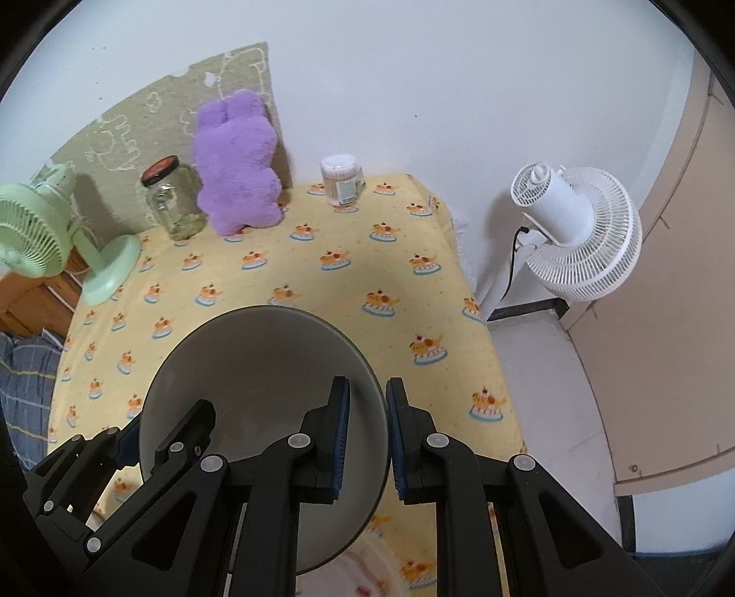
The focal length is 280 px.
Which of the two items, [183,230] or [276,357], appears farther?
[183,230]

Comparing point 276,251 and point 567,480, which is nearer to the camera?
point 276,251

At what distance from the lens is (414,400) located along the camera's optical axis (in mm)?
266

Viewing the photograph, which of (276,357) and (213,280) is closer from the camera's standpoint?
(276,357)

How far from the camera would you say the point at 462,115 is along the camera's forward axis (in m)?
0.392

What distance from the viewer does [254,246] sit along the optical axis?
0.386 meters

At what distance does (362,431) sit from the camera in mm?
107

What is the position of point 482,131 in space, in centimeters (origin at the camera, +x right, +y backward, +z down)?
(22.0, -42.0, -34.7)

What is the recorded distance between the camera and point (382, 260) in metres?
0.360

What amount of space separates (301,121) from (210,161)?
162mm

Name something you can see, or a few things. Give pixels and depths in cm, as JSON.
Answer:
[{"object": "bowl", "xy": [257, 362], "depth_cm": 14.6}, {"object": "white floor fan", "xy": [573, 234], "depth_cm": 39.7}]

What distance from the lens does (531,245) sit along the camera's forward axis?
1.547 feet

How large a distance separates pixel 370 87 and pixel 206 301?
40.5 centimetres

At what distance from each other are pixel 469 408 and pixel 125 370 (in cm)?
44.0

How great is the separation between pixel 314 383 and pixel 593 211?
0.551m

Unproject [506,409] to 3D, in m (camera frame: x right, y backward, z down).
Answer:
(0.145, -0.254, 0.097)

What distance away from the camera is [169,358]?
0.125 meters

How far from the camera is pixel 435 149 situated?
45.1 centimetres
